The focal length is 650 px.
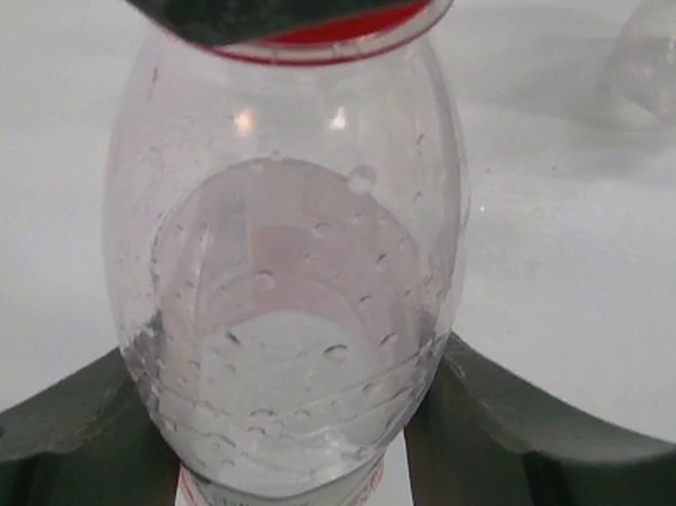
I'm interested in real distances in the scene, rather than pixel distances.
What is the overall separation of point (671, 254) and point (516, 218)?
7.4cm

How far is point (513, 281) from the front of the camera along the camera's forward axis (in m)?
0.325

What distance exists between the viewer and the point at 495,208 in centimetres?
33.5

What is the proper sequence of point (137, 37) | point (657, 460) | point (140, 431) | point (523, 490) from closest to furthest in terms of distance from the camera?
point (657, 460)
point (523, 490)
point (140, 431)
point (137, 37)

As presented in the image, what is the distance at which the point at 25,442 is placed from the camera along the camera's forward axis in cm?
6.9

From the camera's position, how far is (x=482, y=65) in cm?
35.5

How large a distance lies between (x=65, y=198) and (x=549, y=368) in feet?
0.916

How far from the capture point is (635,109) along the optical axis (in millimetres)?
339

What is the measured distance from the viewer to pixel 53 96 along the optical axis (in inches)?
15.15

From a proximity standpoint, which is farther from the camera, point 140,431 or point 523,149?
point 523,149

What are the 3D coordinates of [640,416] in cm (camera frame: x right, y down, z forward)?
(13.9, 7.5, 30.4)

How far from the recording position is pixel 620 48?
334 mm

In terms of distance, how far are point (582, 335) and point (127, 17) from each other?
32.0cm

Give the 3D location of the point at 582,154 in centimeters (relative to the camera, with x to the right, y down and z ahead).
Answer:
(12.6, -5.1, 33.7)

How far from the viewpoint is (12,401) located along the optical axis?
13.43 inches

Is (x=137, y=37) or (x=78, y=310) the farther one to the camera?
(x=137, y=37)

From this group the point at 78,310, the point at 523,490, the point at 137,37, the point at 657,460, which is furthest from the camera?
the point at 137,37

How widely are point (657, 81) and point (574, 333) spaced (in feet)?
0.407

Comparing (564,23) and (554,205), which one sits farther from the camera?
(564,23)

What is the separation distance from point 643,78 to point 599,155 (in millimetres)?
43

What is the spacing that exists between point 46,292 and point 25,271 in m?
0.020

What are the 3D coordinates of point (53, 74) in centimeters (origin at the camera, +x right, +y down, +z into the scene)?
(-17.8, -11.1, 38.9)

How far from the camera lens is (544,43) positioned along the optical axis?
1.161 feet
